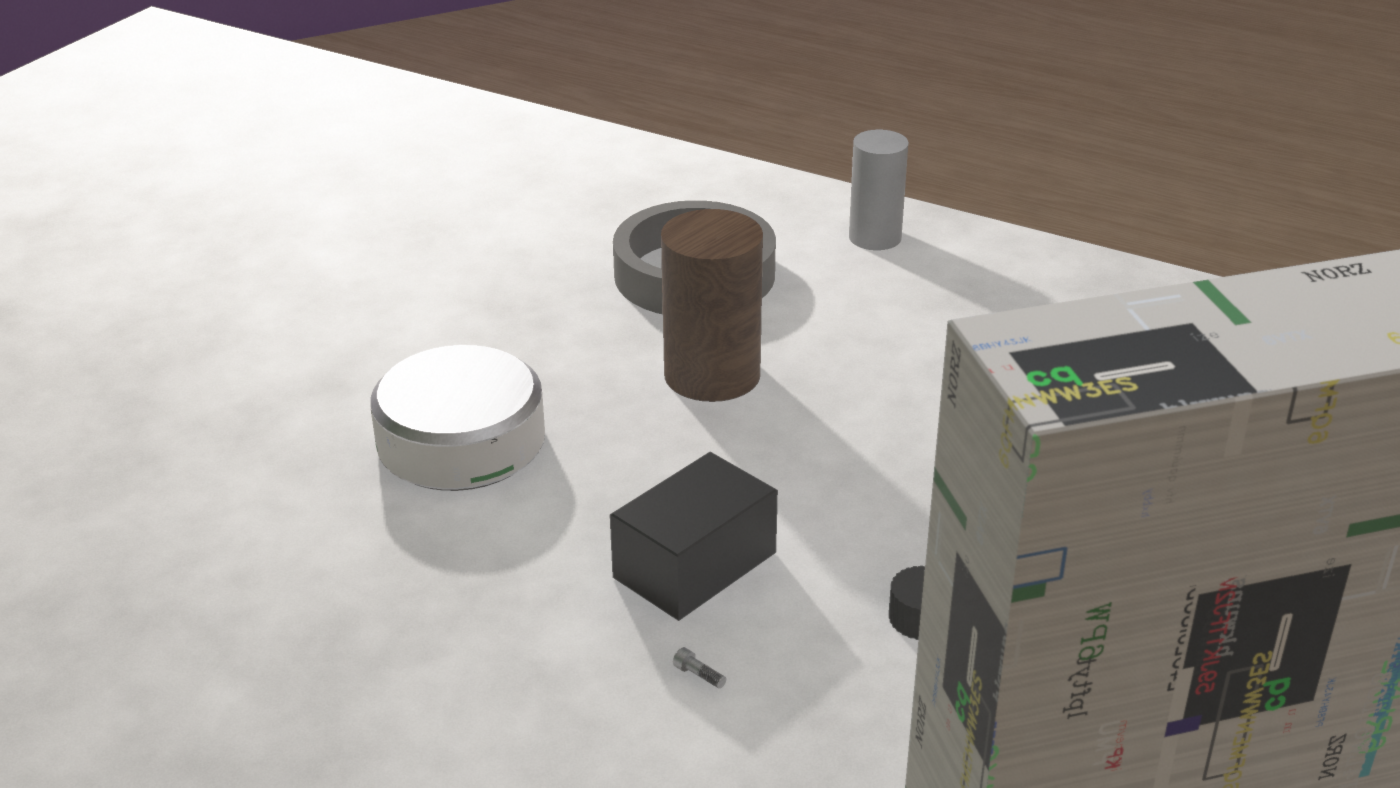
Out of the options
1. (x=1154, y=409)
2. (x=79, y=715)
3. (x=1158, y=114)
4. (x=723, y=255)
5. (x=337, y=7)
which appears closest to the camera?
(x=1154, y=409)

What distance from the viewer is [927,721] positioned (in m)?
0.502

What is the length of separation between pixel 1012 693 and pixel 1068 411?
85 millimetres

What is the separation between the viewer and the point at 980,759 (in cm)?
46.3

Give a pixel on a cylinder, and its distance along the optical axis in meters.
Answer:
(878,189), 0.999 meters

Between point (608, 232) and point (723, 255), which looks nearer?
point (723, 255)

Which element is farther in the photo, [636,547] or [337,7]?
[337,7]

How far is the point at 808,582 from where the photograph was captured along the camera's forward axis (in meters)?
0.776

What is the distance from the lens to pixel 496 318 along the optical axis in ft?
3.158

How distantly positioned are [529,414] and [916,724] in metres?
0.363

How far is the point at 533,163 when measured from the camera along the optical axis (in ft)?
3.672

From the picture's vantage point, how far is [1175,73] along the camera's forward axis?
313.6cm

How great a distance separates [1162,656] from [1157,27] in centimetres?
306.5

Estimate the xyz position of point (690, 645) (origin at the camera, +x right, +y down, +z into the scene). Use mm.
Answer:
(-4, 110, 742)

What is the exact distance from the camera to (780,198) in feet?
3.535

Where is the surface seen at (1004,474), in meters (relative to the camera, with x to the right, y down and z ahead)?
(0.074, 0.020, 0.414)

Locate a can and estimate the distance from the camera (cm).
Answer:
[458, 417], 82.3 cm

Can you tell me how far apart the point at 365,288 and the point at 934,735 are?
1.907 feet

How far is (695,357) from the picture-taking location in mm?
880
